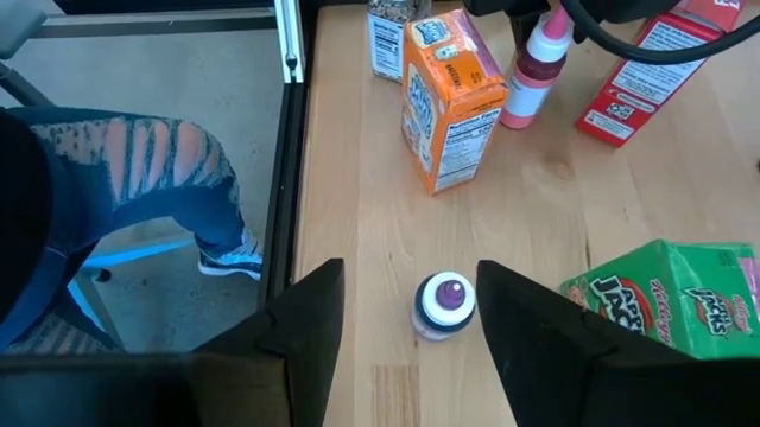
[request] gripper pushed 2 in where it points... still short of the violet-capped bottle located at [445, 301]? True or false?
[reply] true
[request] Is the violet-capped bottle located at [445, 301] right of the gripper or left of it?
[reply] right
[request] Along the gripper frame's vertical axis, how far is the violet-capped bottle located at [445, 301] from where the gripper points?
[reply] down 2.3 in
